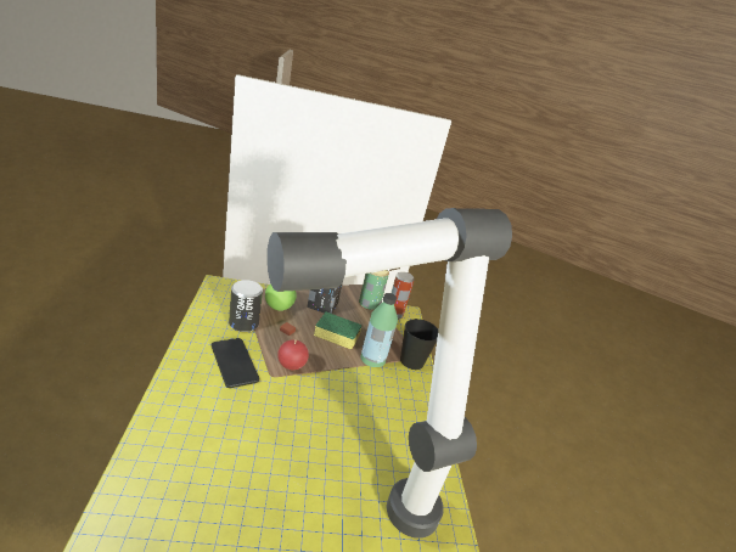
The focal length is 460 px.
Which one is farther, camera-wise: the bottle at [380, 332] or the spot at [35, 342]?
The spot at [35, 342] lies farther out.
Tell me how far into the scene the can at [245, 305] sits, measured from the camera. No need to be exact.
About 110 cm from the camera.
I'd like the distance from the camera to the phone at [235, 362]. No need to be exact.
104 cm.
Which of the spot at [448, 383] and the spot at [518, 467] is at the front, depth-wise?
The spot at [448, 383], I think.
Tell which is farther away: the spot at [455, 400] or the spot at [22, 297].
It's the spot at [22, 297].
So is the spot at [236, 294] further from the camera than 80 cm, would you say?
yes
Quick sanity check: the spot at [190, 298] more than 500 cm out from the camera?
no
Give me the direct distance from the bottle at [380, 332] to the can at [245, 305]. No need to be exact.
Just about 33 cm.
